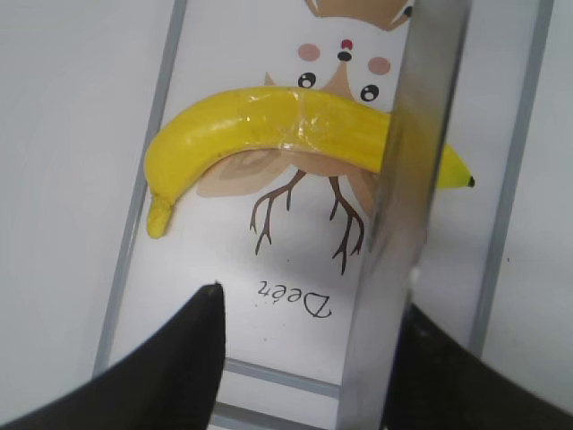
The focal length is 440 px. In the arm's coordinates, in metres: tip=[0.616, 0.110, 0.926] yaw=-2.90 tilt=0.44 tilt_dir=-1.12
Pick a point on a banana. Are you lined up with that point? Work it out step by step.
Banana: at (229, 123)
Spot straight below the gripper: (316, 272)
Error right in the image: about -0.045 m
Error up in the image: about 0.082 m
Image right, in the arm's axes = (cos(yaw), sin(yaw)) = (cos(-2.90), sin(-2.90)) = (-0.971, -0.239)
Image up, in the arm's axes = (-sin(yaw), cos(yaw)) = (0.239, -0.971)
Move = error right * image right + error up * image up = -0.045 * (-0.971, -0.239) + 0.082 * (0.239, -0.971) = (0.063, -0.069) m
Target = tip + move = (0.616, 0.110) + (0.063, -0.069) = (0.679, 0.041) m
Distance to move = sqrt(0.063^2 + (-0.069)^2) = 0.093 m
Lined up (within 0.02 m)? 0.093 >= 0.02, so no
